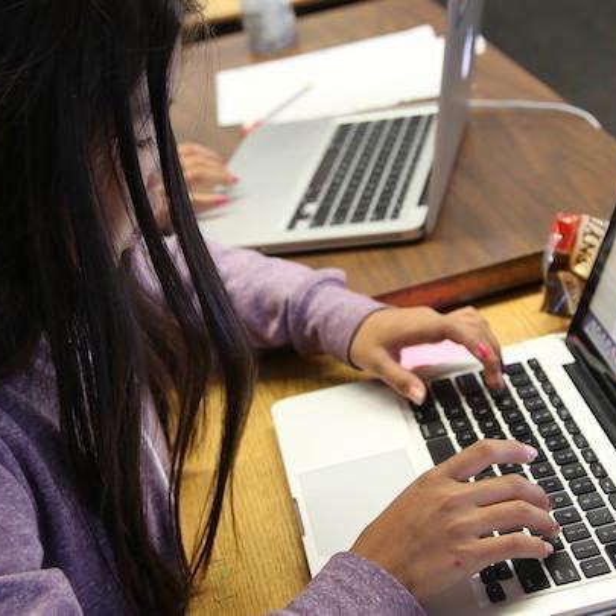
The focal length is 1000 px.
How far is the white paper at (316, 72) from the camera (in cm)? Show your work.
Edge pixels: (215, 102), (442, 57)
True size ≈ 33.0 cm
Apparent size = sqrt((442 - 215)^2 + (102 - 57)^2) = 231 px
Distance from the camera = focal length * true size / apparent size = 1000 * 33.0 / 231 = 142.9 cm
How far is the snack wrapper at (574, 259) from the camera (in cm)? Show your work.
Edge pixels: (584, 214), (549, 314)
True size ≈ 9.8 cm
Apparent size = sqrt((584 - 549)^2 + (314 - 214)^2) = 106 px
Distance from the camera = focal length * true size / apparent size = 1000 * 9.8 / 106 = 92.5 cm
